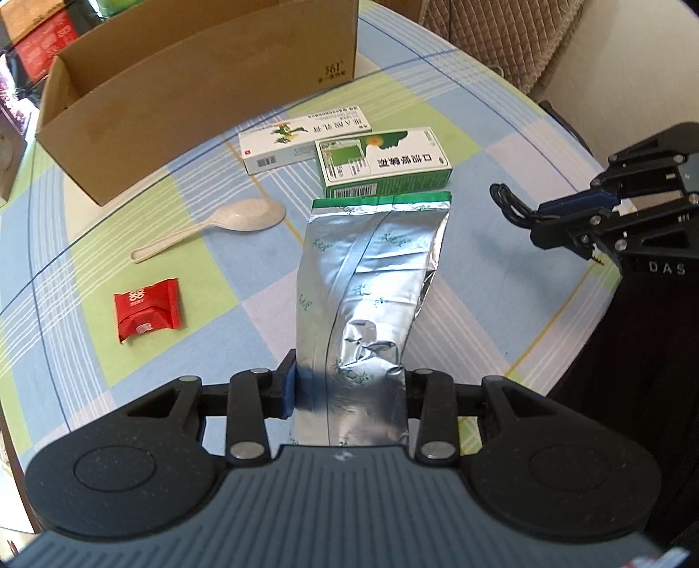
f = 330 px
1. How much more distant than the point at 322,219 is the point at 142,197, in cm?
Roughly 15.1 cm
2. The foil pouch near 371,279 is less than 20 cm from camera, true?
Yep
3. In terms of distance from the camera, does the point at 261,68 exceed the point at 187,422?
Yep
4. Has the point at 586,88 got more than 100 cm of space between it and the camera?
Nope
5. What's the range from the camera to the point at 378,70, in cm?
Roughly 36.3 cm
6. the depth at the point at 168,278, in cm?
Roughly 25.7 cm
